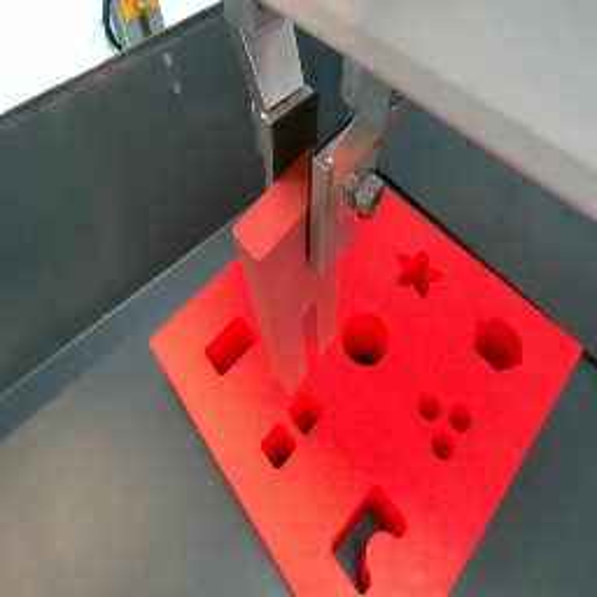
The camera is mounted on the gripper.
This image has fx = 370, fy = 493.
Between the surface at (558, 267) and the surface at (507, 66), which is at greater depth?
=> The surface at (558, 267).
Between the surface at (544, 241) and the surface at (360, 495), which is at greater depth?
=> The surface at (544, 241).
Between the surface at (234, 385) and the surface at (36, 292), which is at greater depth?
=> The surface at (36, 292).
What is the true 3D distance from the surface at (558, 267) to the surface at (36, 292)?
=> Approx. 45.8 centimeters.
Between the surface at (360, 495) and the surface at (52, 108), what's the distance?
=> Approx. 31.4 centimeters.
For this image, is the surface at (52, 108) less than 20 centimeters away from the camera?
=> No.
If I drew a straight line from the surface at (234, 385) to the surface at (507, 66), how long would it be?
=> Approx. 22.9 centimeters.
